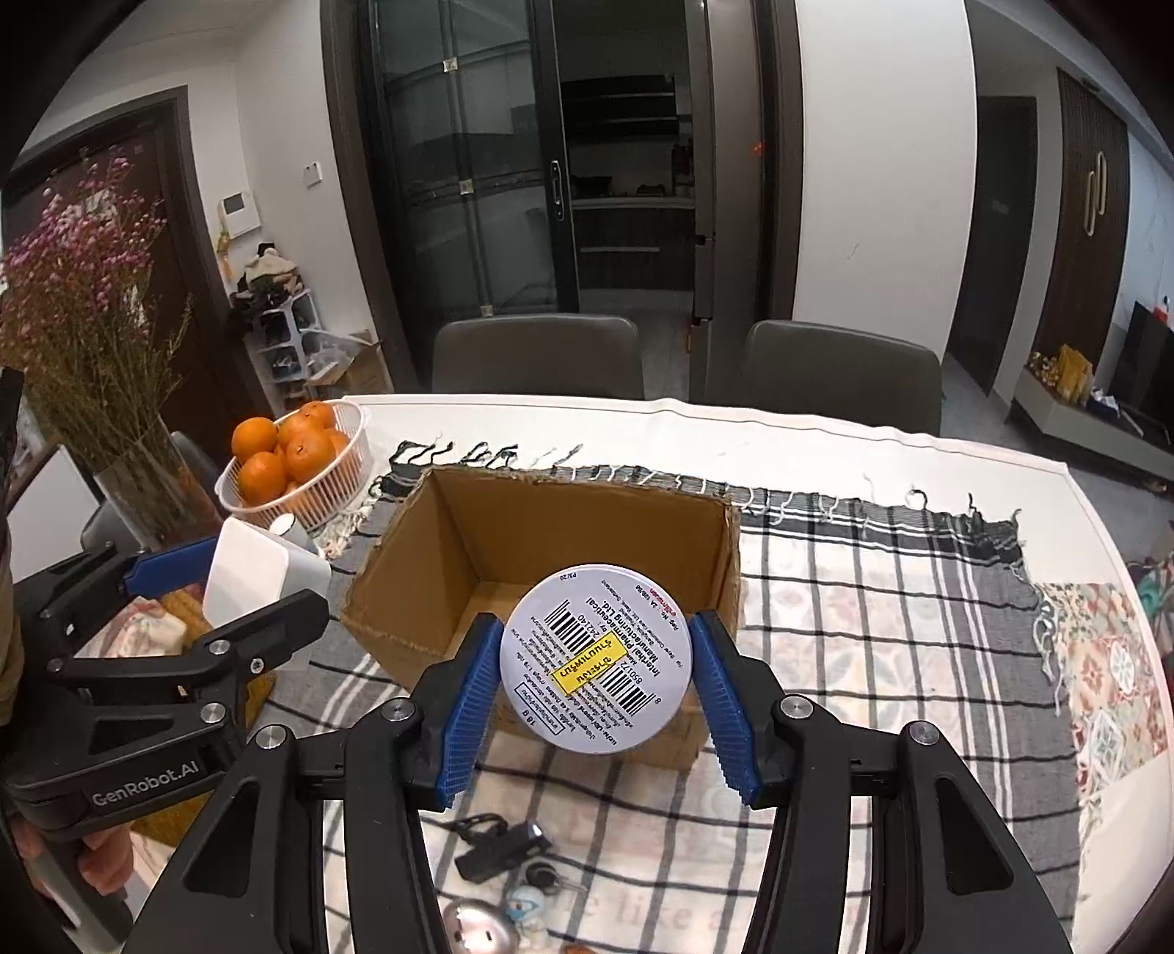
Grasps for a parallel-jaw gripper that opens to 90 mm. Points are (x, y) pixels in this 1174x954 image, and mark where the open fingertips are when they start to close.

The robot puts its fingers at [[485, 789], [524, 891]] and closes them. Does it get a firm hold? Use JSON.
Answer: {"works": false, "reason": "blocked"}

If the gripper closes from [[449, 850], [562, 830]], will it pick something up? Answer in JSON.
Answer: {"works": true}

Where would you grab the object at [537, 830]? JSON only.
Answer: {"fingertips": [[455, 878], [542, 811]]}

